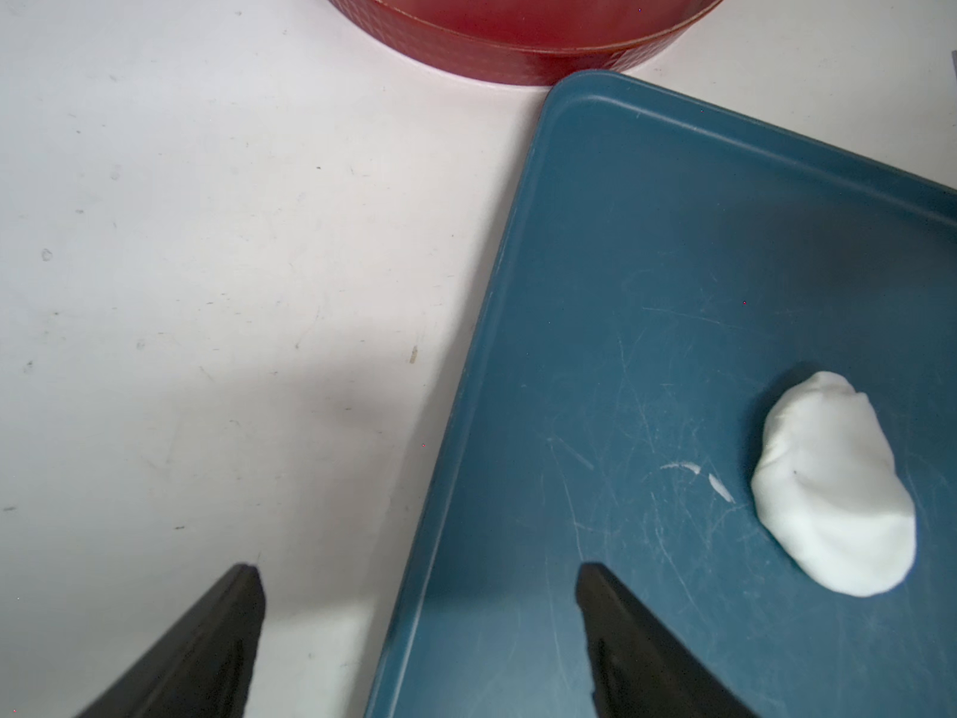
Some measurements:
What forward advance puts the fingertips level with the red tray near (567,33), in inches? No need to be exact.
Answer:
~9 inches
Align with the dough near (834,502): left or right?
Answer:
right
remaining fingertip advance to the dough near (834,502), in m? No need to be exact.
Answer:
~0.05 metres
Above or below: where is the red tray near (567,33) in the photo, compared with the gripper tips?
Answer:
above
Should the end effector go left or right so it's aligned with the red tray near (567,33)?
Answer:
right
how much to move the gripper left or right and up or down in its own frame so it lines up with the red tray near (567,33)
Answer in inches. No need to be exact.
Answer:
3 inches to the right, then 5 inches up
